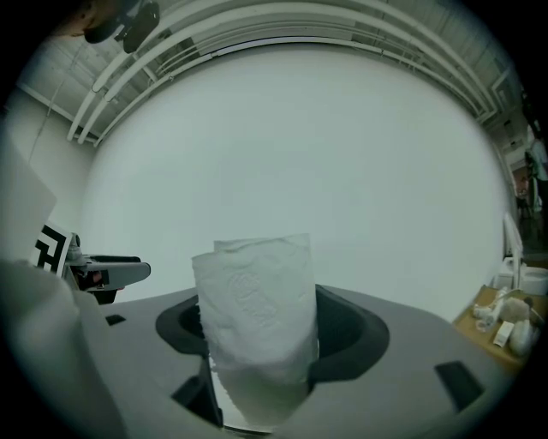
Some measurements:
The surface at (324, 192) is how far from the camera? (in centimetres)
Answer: Approximately 32.8 cm.
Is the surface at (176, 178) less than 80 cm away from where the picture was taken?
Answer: Yes.
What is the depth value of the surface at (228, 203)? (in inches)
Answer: Approximately 13.8 in.
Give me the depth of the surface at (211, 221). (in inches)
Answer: Approximately 13.7 in.
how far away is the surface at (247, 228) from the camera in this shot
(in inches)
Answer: Approximately 13.1 in.
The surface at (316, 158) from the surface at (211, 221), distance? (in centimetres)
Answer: Approximately 35.1 cm.
